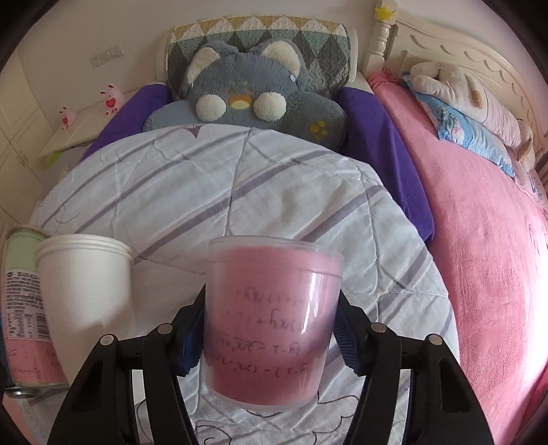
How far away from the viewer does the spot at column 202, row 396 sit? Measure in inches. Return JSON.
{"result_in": 3.7}
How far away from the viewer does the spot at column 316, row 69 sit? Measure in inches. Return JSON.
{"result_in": 20.5}
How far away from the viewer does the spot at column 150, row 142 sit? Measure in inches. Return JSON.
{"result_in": 7.4}
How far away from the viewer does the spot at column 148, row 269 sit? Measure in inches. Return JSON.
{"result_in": 5.1}
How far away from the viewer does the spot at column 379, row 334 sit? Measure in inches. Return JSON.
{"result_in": 2.7}
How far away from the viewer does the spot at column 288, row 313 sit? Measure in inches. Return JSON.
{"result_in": 2.8}
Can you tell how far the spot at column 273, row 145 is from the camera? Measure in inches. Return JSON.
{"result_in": 7.1}
